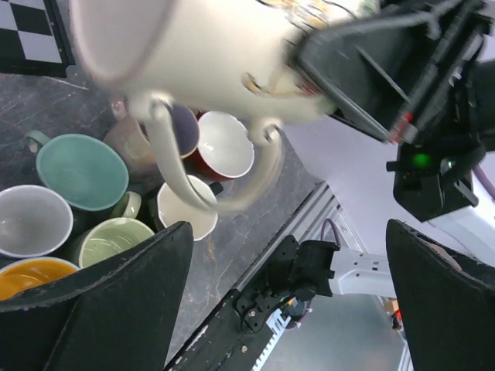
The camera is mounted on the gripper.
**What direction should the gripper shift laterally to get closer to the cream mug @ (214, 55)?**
left

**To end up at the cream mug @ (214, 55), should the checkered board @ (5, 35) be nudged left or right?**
right

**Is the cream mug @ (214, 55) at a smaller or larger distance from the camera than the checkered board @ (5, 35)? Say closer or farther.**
closer

